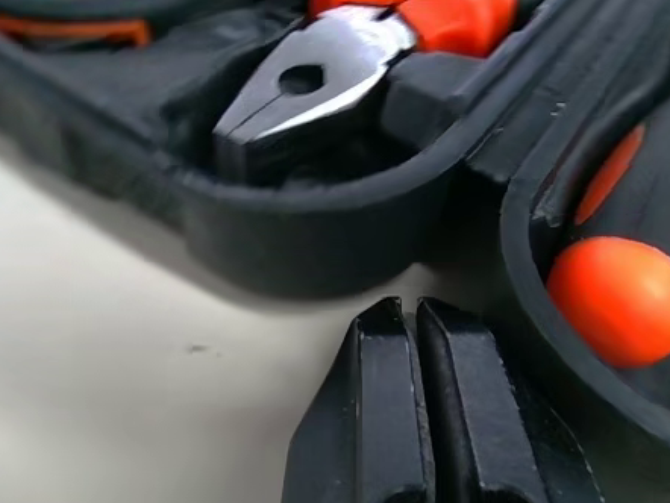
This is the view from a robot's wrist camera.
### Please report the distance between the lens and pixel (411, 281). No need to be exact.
roughly 4 inches

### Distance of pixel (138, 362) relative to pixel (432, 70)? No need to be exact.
roughly 3 inches

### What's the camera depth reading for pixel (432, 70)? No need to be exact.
roughly 4 inches

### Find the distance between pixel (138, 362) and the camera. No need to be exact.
roughly 4 inches

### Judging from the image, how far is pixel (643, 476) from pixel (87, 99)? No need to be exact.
roughly 4 inches

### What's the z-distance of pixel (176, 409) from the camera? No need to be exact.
roughly 4 inches

